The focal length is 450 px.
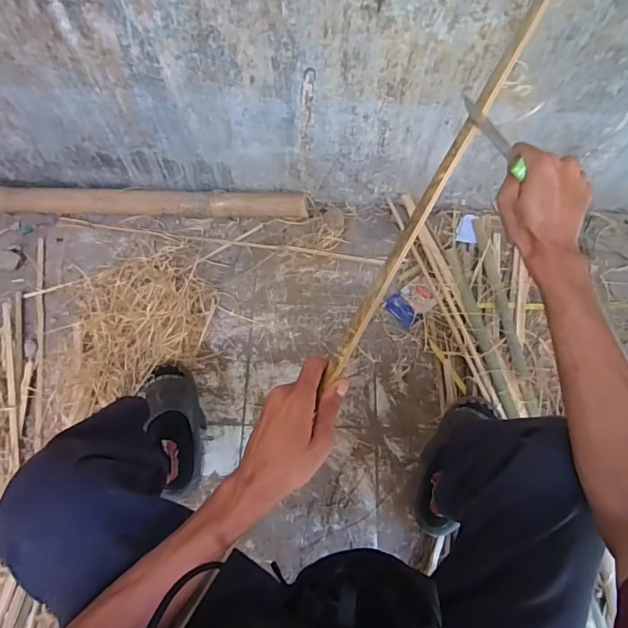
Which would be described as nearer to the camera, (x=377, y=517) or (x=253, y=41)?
(x=253, y=41)

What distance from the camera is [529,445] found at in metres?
0.472

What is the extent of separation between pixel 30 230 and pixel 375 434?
104.2cm

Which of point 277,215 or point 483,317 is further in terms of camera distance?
point 277,215

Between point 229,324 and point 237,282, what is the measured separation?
0.403 feet

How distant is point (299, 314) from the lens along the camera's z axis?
1.130m

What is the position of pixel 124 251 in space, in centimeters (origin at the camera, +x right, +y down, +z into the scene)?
(-50.1, -16.4, 121.6)

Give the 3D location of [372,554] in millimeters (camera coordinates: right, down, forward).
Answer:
(65, 267, 482)

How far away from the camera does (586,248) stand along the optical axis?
3.923ft

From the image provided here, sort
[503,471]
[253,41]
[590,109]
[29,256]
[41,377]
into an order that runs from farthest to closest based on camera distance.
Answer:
[29,256] → [41,377] → [590,109] → [253,41] → [503,471]

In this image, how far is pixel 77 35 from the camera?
850 mm

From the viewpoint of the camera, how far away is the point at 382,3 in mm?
759

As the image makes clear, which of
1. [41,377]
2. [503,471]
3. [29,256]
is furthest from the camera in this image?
[29,256]

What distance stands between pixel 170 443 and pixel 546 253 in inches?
28.47

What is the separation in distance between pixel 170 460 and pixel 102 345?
0.342 metres

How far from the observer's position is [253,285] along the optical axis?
1163 mm

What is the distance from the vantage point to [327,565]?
0.477 metres

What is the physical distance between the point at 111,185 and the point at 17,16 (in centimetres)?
45.4

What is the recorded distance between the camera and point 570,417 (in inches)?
16.34

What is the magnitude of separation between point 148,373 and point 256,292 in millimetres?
327

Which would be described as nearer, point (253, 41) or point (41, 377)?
point (253, 41)

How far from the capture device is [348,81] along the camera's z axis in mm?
902

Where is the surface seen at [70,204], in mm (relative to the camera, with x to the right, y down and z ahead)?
(-647, -289, 1232)
